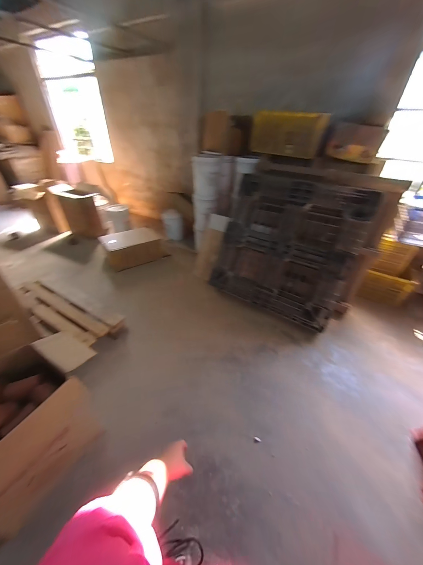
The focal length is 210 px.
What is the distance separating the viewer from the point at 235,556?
2.646 ft

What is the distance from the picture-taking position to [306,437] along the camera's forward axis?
42.99 inches

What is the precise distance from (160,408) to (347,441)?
1033 mm

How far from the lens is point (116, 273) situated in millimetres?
2187

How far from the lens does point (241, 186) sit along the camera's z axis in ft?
6.217

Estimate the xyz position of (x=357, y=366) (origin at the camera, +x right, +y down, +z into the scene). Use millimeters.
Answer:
(1047, 601, 1481)

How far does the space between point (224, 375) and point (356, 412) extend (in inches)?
31.31

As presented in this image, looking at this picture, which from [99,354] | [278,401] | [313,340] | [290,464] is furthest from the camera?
[313,340]

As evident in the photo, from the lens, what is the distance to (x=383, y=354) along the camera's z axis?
1528 millimetres

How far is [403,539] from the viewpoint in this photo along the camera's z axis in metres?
0.836

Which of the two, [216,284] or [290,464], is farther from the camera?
[216,284]

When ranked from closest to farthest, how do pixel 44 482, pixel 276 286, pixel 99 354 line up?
1. pixel 44 482
2. pixel 99 354
3. pixel 276 286

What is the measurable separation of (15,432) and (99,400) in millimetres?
547

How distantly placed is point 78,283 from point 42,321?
1.780 feet

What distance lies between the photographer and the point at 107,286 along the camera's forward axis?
6.422 feet

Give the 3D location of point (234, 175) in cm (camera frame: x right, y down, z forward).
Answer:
(24.7, -112.9, 218.3)

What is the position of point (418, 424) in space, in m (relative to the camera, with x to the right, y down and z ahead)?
(1.271, 0.869, 1.266)

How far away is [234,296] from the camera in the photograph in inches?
72.90

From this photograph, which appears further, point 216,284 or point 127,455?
point 216,284

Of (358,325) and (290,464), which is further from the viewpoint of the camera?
(358,325)

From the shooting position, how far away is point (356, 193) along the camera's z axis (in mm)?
1475

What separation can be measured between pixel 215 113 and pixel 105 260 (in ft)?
6.454

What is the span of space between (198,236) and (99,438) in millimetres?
2021
